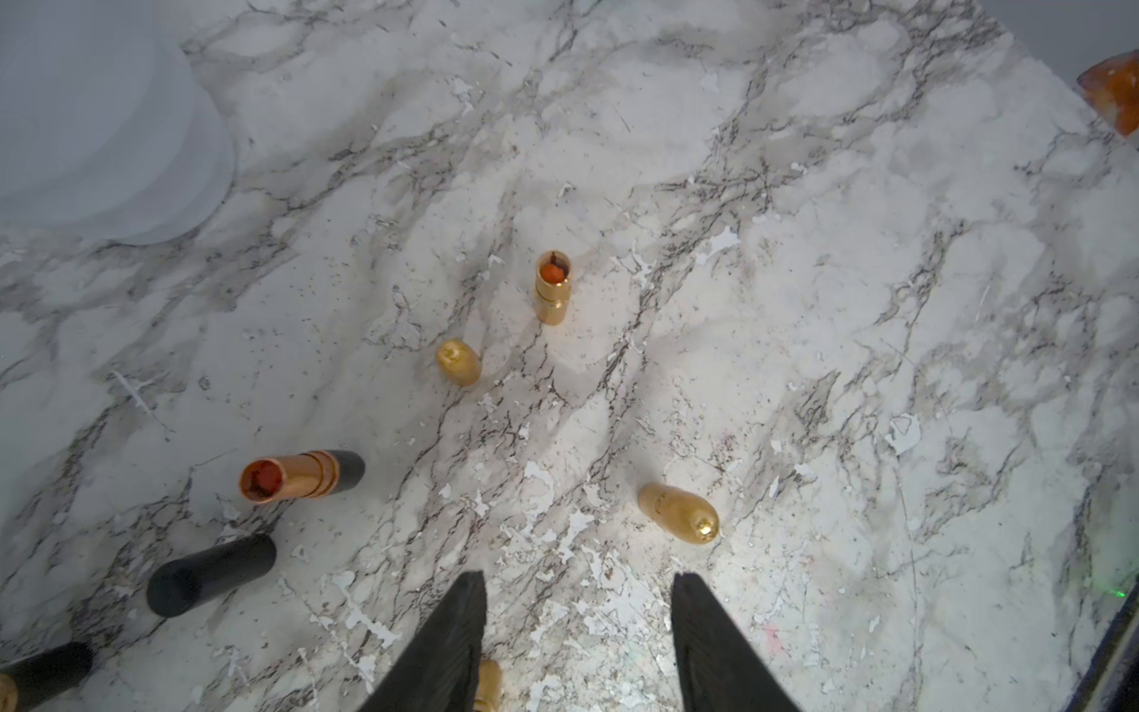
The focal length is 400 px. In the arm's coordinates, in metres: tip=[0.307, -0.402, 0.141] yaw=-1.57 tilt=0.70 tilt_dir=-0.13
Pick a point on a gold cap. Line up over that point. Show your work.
Gold cap: at (697, 520)
Going straight down, the gripper lands at: (551, 517)
Error right in the image ≈ 0.053 m
Error up in the image ≈ 0.007 m
Image right, in the arm's axes = (cos(yaw), sin(yaw)) = (cos(-1.57), sin(-1.57)) = (0.001, -1.000)
Image up, in the arm's axes = (-sin(yaw), cos(yaw)) = (1.000, 0.001)
Move = error right × image right + error up × image up = 0.053 × (0.001, -1.000) + 0.007 × (1.000, 0.001) = (0.007, -0.053) m
Target = tip + move = (0.307, -0.402) + (0.007, -0.053) = (0.314, -0.455) m
Length of the move = √(0.007² + (-0.053)²) = 0.053 m
Lined up already (within 0.02 m)? 0.053 ≥ 0.02, so no
